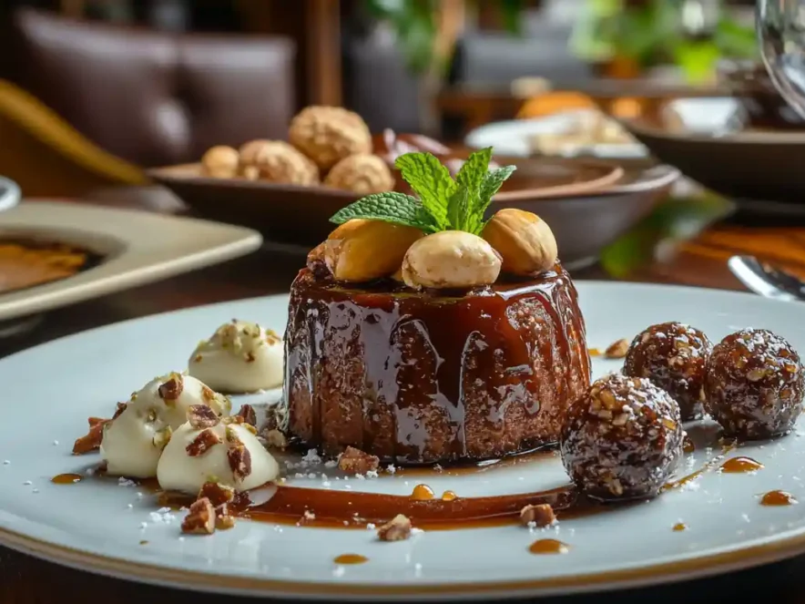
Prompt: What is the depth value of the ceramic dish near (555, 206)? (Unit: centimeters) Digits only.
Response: 56

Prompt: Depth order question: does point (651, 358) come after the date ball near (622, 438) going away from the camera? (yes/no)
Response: yes

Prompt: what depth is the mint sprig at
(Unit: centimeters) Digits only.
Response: 43

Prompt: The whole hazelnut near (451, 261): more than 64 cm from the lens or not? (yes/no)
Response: no

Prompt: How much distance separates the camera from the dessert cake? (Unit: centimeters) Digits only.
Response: 42

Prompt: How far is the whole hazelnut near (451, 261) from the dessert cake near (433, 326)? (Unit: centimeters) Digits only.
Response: 2

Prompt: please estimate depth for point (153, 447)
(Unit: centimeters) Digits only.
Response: 40

